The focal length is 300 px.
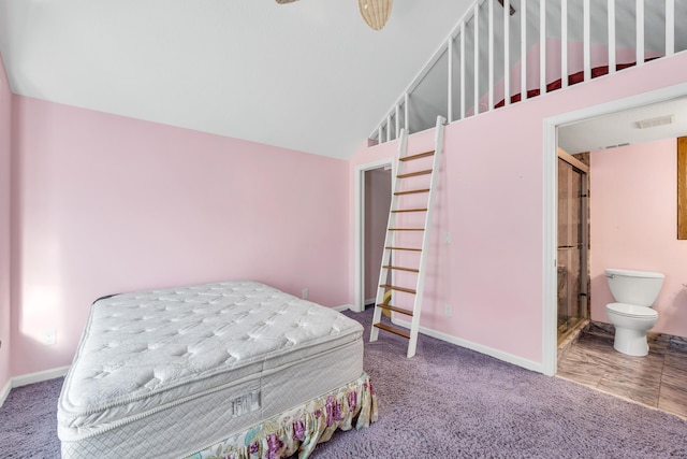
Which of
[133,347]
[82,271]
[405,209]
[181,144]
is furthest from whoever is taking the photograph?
[405,209]

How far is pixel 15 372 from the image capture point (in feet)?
6.71

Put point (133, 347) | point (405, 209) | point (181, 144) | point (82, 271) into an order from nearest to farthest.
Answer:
point (133, 347) < point (82, 271) < point (181, 144) < point (405, 209)

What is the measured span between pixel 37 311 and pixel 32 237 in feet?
1.71

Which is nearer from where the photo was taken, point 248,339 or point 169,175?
point 248,339

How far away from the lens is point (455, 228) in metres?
2.82

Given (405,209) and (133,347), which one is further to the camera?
(405,209)

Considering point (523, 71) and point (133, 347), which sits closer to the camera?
point (133, 347)

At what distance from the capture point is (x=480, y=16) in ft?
9.02

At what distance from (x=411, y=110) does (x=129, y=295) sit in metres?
3.27

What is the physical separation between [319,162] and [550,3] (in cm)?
257

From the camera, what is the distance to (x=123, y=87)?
2.22 metres

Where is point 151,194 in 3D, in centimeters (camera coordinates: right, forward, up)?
(-162, 252, 30)

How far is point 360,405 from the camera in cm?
164

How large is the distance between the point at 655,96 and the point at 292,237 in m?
3.07

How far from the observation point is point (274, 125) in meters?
3.00

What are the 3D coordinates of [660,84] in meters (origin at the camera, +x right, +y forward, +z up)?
(1.92, 1.80, 0.88)

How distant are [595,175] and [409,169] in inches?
83.4

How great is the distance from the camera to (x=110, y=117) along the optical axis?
2.35m

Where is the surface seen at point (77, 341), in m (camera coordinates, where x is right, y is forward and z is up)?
(-2.00, 2.24, -0.84)

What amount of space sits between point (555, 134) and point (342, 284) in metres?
2.69

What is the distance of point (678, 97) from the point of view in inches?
68.9

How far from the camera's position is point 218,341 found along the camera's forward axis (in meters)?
1.43
